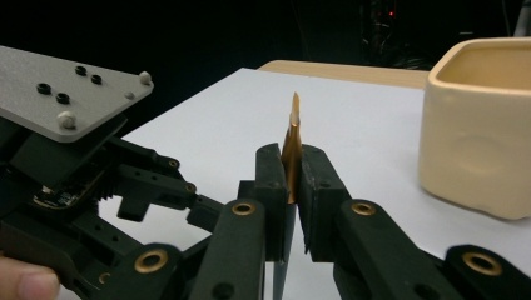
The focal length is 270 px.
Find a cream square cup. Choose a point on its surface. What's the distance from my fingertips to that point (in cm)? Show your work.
Where the fingertips would meet: pixel (286, 165), depth ≈ 11.2 cm
Cream square cup: pixel (475, 150), depth ≈ 18.4 cm
Forward = object depth − fingertip depth = 18.4 − 11.2 = 7.2 cm
Right of the fingertips ≈ 13.5 cm
Down from the fingertips ≈ -0.6 cm
Total distance = √(forward² + right² + down²) = √(7.2² + 13.5² + (-0.6)²) = 15.3 cm
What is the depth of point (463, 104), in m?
0.172
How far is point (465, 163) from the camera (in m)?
0.195
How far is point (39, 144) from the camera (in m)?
0.107
